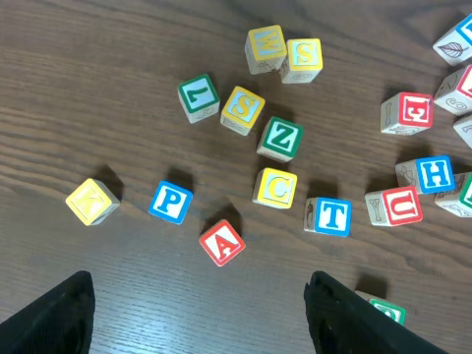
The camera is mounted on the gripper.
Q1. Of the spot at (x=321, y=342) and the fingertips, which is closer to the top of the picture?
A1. The fingertips are closer to the top edge than the spot at (x=321, y=342).

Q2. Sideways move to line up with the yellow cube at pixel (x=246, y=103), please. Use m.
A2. Probably 0.044 meters right.

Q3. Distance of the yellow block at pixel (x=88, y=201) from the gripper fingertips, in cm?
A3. Looks like 20.2 centimeters.

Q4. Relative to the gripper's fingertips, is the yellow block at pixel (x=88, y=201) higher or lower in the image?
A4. The yellow block at pixel (x=88, y=201) is higher in the image.

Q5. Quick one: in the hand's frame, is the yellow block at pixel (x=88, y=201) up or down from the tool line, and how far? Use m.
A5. Go 0.067 meters down.

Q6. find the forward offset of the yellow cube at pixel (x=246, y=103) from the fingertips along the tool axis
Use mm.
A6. It's 213 millimeters.

